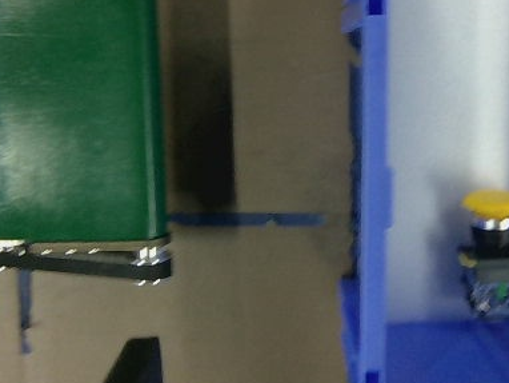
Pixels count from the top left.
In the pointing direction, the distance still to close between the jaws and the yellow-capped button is 23 centimetres.
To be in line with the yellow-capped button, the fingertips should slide 10 centimetres to the right.
